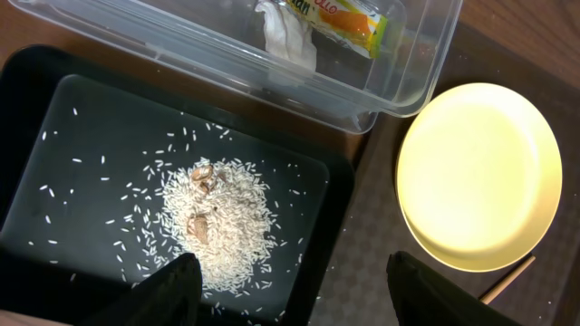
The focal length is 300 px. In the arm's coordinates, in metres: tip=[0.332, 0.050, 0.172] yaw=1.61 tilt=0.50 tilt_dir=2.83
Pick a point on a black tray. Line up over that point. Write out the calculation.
Black tray: at (54, 136)
Where the gripper would land: (254, 202)
Gap right in the picture: about -0.166 m
Gap up in the picture: about 0.056 m
Picture right, in the arm's axes = (cos(yaw), sin(yaw)) = (cos(1.61), sin(1.61)) = (-0.039, 0.999)
Picture up, in the arm's axes = (-sin(yaw), cos(yaw)) = (-0.999, -0.039)
Move = gap right * picture right + gap up * picture up = -0.166 * (-0.039, 0.999) + 0.056 * (-0.999, -0.039) = (-0.049, -0.168) m
Goal = tip + move = (0.332, 0.050) + (-0.049, -0.168) = (0.283, -0.118) m
Length of the move = sqrt((-0.049)^2 + (-0.168)^2) = 0.175 m
Lined up before moving (within 0.02 m)? 0.175 >= 0.02, so no
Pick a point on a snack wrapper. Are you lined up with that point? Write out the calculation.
Snack wrapper: at (349, 18)
Where the gripper would land: (254, 202)
Gap right in the picture: about 0.081 m
Gap up in the picture: about 0.165 m
Picture right, in the arm's axes = (cos(yaw), sin(yaw)) = (cos(1.61), sin(1.61)) = (-0.039, 0.999)
Picture up, in the arm's axes = (-sin(yaw), cos(yaw)) = (-0.999, -0.039)
Move = gap right * picture right + gap up * picture up = 0.081 * (-0.039, 0.999) + 0.165 * (-0.999, -0.039) = (-0.168, 0.074) m
Goal = tip + move = (0.332, 0.050) + (-0.168, 0.074) = (0.164, 0.124) m
Length of the move = sqrt((-0.168)^2 + 0.074^2) = 0.184 m
Lined up (within 0.02 m)? 0.184 >= 0.02, so no
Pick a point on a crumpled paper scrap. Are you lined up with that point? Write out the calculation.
Crumpled paper scrap: at (285, 36)
Where the gripper would land: (254, 202)
Gap right in the picture: about 0.021 m
Gap up in the picture: about 0.138 m
Picture right, in the arm's axes = (cos(yaw), sin(yaw)) = (cos(1.61), sin(1.61)) = (-0.039, 0.999)
Picture up, in the arm's axes = (-sin(yaw), cos(yaw)) = (-0.999, -0.039)
Move = gap right * picture right + gap up * picture up = 0.021 * (-0.039, 0.999) + 0.138 * (-0.999, -0.039) = (-0.139, 0.016) m
Goal = tip + move = (0.332, 0.050) + (-0.139, 0.016) = (0.193, 0.066) m
Length of the move = sqrt((-0.139)^2 + 0.016^2) = 0.140 m
Lined up (within 0.02 m)? 0.140 >= 0.02, so no
